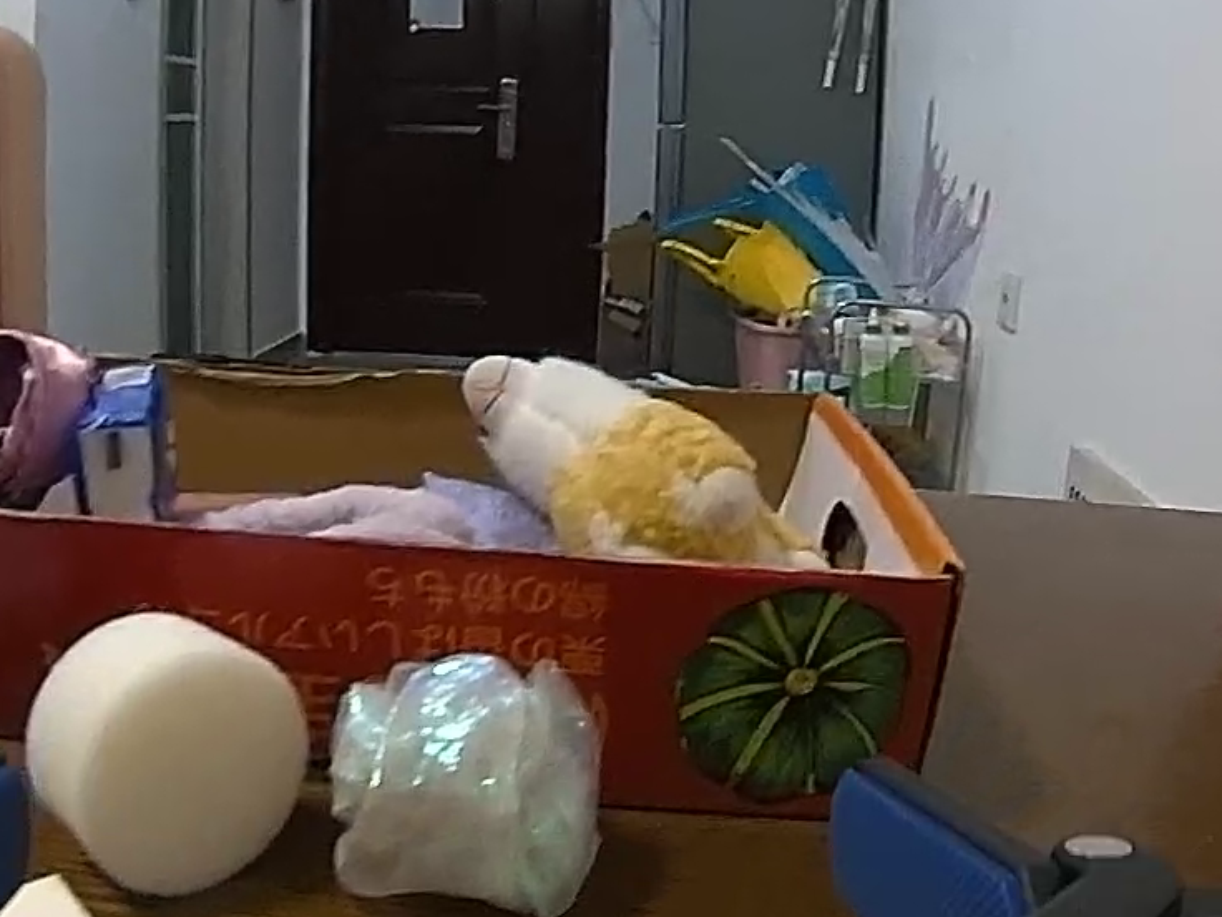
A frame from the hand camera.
Which side of the white-and-yellow plush is the inner side, facing the white foam cylinder located at [163, 751], in the image, left or right?
A: left B: right
Answer: A
If the white foam cylinder located at [163, 751] and the white-and-yellow plush were accidentally swapped, on which side of the white-and-yellow plush would the white foam cylinder located at [163, 751] then be, right or left?
A: left B: right
Answer: B
Pushing the red cardboard box located at [264, 603] from its left side in the image, would it travel toward the middle or the edge of the photo?
A: the middle B: the edge
Answer: A
